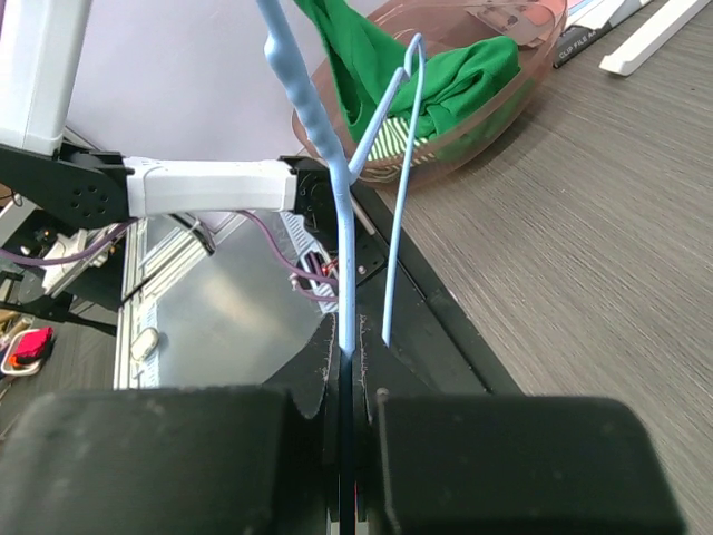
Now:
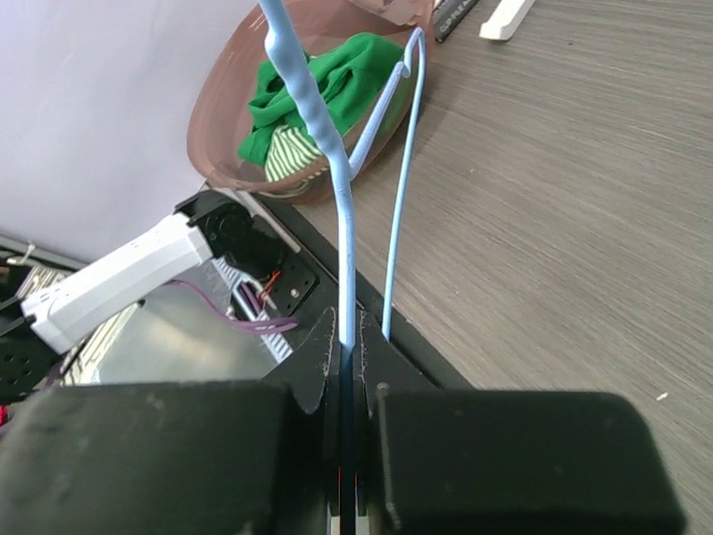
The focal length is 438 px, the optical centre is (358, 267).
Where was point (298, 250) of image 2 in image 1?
[372, 232]
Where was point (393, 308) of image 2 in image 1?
[456, 302]
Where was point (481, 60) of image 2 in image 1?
[595, 91]
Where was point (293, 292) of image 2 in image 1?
[360, 269]
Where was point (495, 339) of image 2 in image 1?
[553, 350]
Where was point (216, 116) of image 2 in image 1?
[323, 96]
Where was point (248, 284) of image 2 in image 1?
[317, 255]
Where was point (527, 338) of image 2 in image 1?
[586, 356]
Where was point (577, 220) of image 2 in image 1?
[663, 255]
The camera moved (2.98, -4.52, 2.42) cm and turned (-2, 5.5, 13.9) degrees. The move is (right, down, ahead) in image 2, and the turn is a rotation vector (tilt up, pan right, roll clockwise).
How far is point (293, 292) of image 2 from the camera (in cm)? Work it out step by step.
Match in image 1: (360, 269)
Lens distortion: small
Corrected for the turn = (360, 269) rotated by (2, -5.5, -13.9) degrees = (317, 258)
Disparity in y = 258 − 292 = -34 px
Pixels from centre = 258 − 267 = -9 px
Depth = (focal length × move down − pixels from centre × move ahead) ÷ disparity = (438 × (-4.52) − (-9) × 2.42) ÷ (-34) = (-1979.76 − (-21.78)) ÷ (-34) = -1957.98 ÷ (-34) = 57.6 cm
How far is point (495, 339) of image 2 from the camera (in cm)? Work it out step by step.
Match in image 1: (553, 350)
Lens distortion: small
Corrected for the turn = (553, 350) rotated by (2, -5.5, -13.9) degrees = (516, 289)
Disparity in y = 289 − 339 = -50 px
Pixels from centre = 289 − 267 = 22 px
Depth = (focal length × move down − pixels from centre × move ahead) ÷ disparity = (438 × (-4.52) − 22 × 2.42) ÷ (-50) = (-1979.76 − 53.24) ÷ (-50) = -2033 ÷ (-50) = 40.7 cm
